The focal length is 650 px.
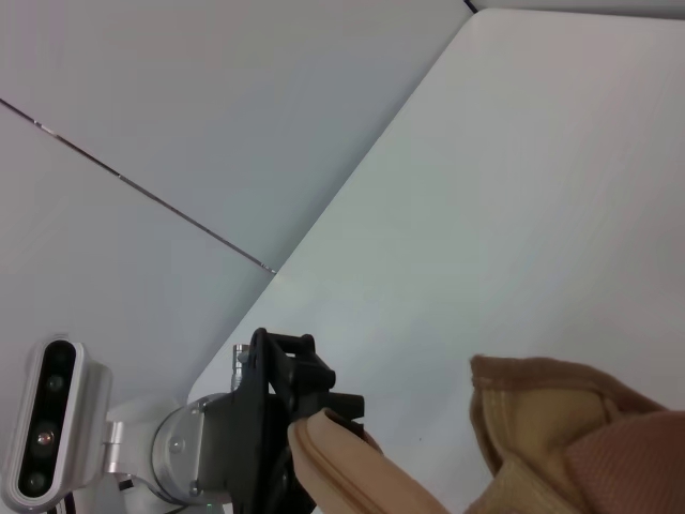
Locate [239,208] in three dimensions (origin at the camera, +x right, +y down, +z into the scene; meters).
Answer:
(-0.130, -0.059, 0.762)

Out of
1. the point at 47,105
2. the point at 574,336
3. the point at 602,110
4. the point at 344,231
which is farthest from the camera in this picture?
the point at 344,231

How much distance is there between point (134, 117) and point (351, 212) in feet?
0.830

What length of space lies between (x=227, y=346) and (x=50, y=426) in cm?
47.5

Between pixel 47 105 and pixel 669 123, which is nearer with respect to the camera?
pixel 669 123

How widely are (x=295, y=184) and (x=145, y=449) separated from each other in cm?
46.4

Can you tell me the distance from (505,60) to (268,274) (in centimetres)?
37.3

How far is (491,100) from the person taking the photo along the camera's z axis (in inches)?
26.07

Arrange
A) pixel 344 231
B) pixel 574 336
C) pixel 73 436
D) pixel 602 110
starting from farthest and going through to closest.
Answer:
pixel 344 231 > pixel 602 110 > pixel 574 336 > pixel 73 436

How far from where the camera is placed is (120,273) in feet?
2.385

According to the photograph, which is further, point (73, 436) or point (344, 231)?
point (344, 231)

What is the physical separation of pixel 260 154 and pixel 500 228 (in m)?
0.315

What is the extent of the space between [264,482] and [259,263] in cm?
54.6

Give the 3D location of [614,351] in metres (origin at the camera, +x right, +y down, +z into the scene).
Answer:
(0.173, 0.061, 0.427)

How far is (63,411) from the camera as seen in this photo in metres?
0.317

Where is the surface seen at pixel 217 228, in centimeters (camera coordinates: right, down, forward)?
(-15.4, -3.5, 75.9)

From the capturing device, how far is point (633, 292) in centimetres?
43.9

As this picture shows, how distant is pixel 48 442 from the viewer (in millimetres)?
313

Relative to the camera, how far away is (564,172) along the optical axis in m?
0.538

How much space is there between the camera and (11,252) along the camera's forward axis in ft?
2.195

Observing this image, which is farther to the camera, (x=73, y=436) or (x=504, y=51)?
(x=504, y=51)

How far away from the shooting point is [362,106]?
0.783 metres

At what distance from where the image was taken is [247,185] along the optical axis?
29.80 inches
